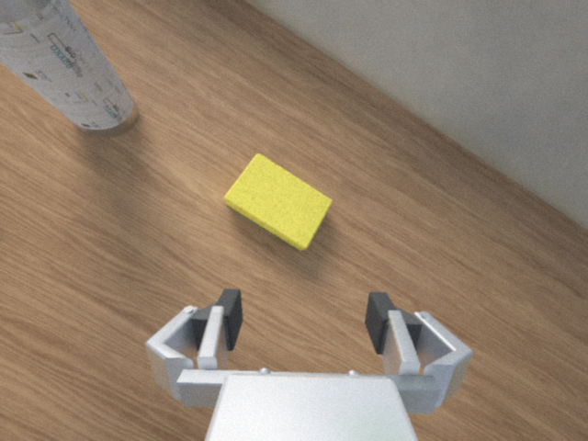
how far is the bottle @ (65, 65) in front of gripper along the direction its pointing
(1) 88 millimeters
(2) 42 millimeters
1
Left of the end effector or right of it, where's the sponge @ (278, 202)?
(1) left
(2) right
1
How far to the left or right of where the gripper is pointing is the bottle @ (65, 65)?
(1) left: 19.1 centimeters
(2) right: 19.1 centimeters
1
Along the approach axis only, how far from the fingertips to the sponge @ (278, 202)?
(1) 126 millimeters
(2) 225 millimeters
1
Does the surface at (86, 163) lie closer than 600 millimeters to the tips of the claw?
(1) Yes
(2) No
1
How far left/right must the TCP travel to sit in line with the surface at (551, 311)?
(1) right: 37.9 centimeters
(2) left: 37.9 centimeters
1
